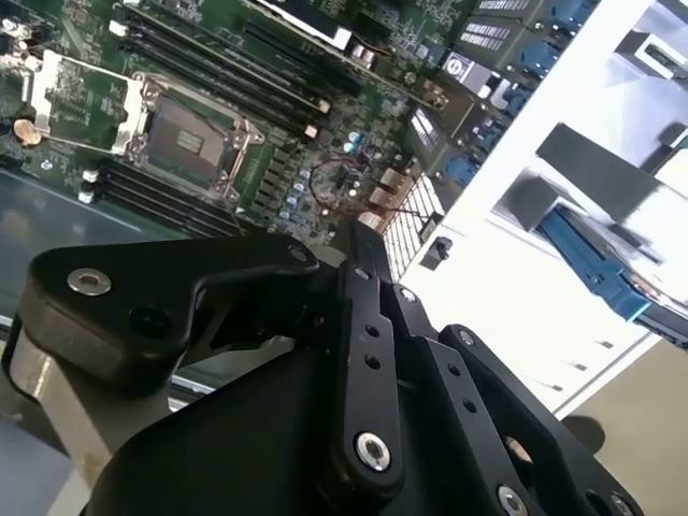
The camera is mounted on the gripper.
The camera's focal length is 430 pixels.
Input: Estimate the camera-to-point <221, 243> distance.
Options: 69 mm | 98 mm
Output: 98 mm
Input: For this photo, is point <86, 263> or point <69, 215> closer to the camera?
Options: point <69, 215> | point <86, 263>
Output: point <86, 263>
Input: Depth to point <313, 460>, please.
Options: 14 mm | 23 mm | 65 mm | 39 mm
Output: 65 mm
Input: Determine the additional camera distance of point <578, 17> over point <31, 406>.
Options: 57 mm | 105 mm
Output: 105 mm
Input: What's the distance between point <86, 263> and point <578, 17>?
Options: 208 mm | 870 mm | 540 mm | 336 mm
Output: 208 mm
